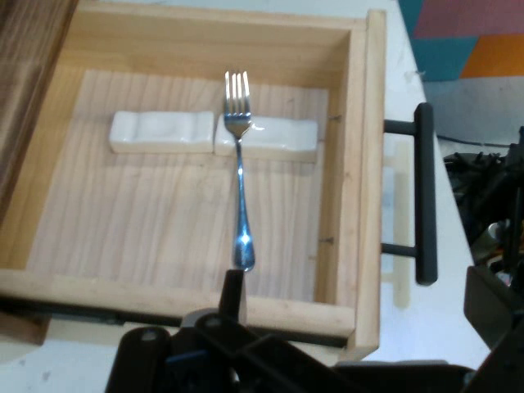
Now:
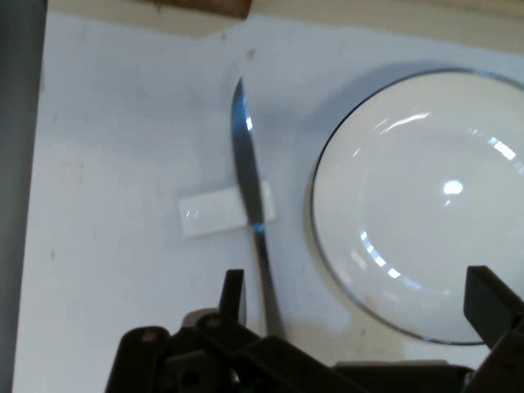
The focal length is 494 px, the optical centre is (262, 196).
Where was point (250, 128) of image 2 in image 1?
out of view
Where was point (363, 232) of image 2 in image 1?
out of view
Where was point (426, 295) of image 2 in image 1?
out of view
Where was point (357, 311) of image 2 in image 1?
out of view
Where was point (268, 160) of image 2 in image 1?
out of view
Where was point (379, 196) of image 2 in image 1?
out of view
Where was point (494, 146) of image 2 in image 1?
out of view
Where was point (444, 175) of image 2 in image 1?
out of view
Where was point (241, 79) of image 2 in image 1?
out of view
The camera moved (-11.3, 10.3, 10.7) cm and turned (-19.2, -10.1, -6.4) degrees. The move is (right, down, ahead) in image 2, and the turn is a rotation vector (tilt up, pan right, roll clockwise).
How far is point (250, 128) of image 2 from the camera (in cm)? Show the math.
Same point in image 1: out of view, so can't triangulate
Estimated depth ≈ 38.5 cm
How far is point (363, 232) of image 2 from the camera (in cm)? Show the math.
Same point in image 1: out of view, so can't triangulate
Estimated depth ≈ 35.9 cm
